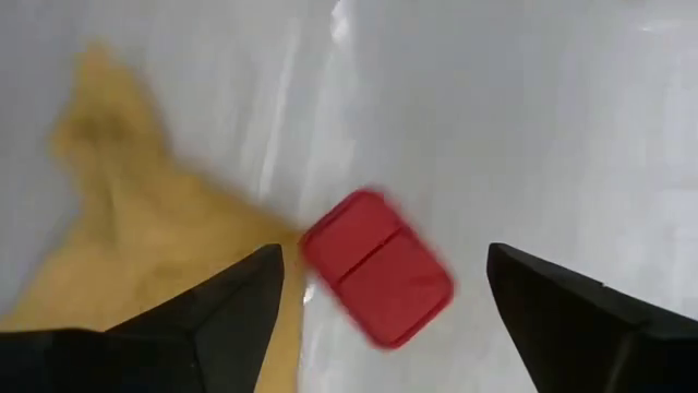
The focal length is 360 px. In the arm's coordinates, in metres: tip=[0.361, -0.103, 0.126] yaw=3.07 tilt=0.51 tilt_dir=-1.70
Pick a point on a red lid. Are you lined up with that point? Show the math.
Red lid: at (382, 271)
Spot straight below the gripper: (376, 256)
Error right in the image ≈ 0.003 m
Error up in the image ≈ -0.006 m
Image right, in the arm's axes = (cos(yaw), sin(yaw)) = (cos(3.07), sin(3.07)) = (-0.997, 0.072)
Image up, in the arm's axes = (-sin(yaw), cos(yaw)) = (-0.072, -0.997)
Move = error right × image right + error up × image up = 0.003 × (-0.997, 0.072) + (-0.006) × (-0.072, -0.997) = (-0.003, 0.006) m
Goal = tip + move = (0.361, -0.103) + (-0.003, 0.006) = (0.358, -0.097) m
Length of the move = √((-0.003)² + 0.006²) = 0.007 m
Lined up (within 0.02 m)? 0.007 < 0.02, so yes
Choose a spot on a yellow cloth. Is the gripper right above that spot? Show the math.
Yellow cloth: at (164, 229)
Spot straight below the gripper: (376, 256)
Error right in the image ≈ -0.117 m
Error up in the image ≈ 0.014 m
Image right, in the arm's axes = (cos(yaw), sin(yaw)) = (cos(3.07), sin(3.07)) = (-0.997, 0.072)
Image up, in the arm's axes = (-sin(yaw), cos(yaw)) = (-0.072, -0.997)
Move = error right × image right + error up × image up = -0.117 × (-0.997, 0.072) + 0.014 × (-0.072, -0.997) = (0.116, -0.022) m
Goal = tip + move = (0.361, -0.103) + (0.116, -0.022) = (0.477, -0.125) m
Length of the move = √(0.116² + (-0.022)²) = 0.118 m
Lined up (within 0.02 m)? 0.118 ≥ 0.02, so no
